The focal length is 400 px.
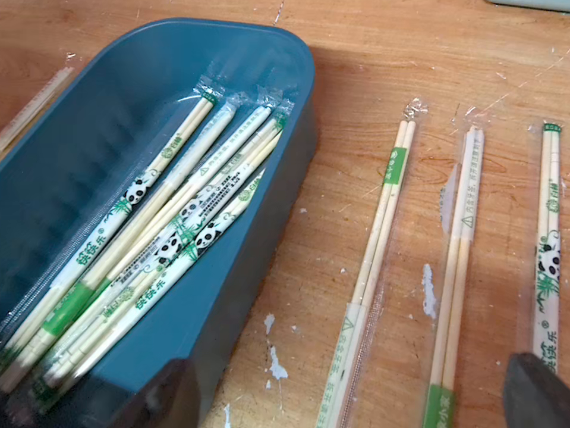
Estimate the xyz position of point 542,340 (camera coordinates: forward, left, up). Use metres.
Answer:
(0.189, -0.127, -0.057)

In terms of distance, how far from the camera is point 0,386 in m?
0.26

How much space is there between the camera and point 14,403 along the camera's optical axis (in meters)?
0.26

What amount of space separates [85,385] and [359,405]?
15.1 centimetres

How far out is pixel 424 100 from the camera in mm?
276

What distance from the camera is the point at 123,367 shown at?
0.25 metres

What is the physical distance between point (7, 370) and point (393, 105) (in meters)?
0.28

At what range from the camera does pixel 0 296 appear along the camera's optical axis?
10.85 inches

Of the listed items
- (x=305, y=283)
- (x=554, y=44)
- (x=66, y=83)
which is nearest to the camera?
(x=305, y=283)

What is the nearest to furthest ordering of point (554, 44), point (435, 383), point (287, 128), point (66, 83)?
point (435, 383) < point (287, 128) < point (554, 44) < point (66, 83)

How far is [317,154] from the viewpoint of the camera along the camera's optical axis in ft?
0.93

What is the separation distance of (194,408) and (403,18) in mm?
321

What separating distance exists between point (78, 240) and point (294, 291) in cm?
14.8

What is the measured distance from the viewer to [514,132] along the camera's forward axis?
0.24 m

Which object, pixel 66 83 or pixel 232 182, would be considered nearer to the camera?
pixel 232 182

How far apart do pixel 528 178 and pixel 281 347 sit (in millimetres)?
174

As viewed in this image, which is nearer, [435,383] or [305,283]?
[435,383]

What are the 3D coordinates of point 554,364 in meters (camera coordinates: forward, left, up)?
(0.184, -0.130, -0.066)

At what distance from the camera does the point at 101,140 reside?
0.31 metres

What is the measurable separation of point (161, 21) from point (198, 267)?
0.16 m

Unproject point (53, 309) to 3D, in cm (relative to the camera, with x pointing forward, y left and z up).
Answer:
(27.1, 13.1, -4.8)

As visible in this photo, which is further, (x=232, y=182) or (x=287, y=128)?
(x=232, y=182)

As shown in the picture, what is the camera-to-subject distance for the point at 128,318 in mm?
261
